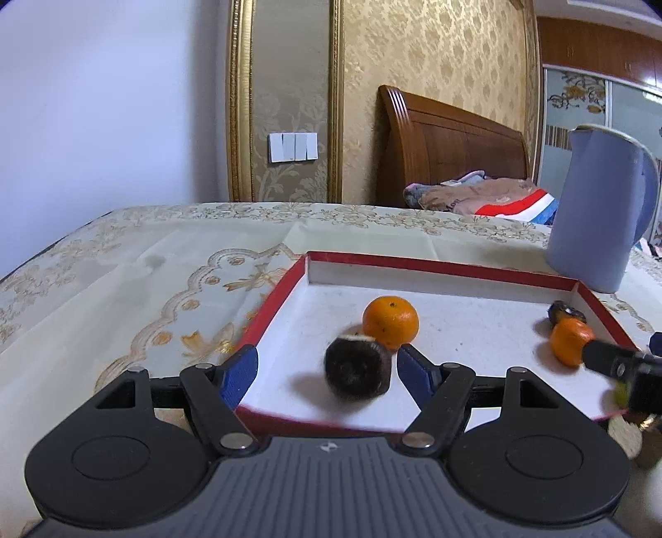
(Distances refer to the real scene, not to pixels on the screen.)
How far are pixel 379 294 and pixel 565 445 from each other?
25.4cm

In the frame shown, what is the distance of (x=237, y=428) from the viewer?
0.065m

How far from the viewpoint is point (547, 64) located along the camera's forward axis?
2164mm

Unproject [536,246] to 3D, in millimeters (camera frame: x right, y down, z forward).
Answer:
(361, -49, 448)

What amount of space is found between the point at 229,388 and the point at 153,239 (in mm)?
420

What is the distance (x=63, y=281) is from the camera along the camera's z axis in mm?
304

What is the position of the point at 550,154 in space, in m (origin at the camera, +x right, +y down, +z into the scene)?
(2.515, -1.360, 2.644)

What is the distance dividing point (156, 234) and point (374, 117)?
0.975 meters

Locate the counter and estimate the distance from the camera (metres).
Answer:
[166,265], 0.352 metres

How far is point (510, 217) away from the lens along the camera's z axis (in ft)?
3.468

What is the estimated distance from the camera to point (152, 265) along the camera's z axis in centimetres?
34.8

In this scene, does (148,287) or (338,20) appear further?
(338,20)

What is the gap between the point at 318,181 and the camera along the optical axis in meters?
1.007

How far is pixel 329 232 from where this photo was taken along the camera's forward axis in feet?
1.501

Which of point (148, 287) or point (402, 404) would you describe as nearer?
point (402, 404)

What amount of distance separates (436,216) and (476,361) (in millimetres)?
408

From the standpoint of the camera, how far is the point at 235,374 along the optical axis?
4.27 inches

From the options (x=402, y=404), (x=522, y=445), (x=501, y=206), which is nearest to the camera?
(x=522, y=445)
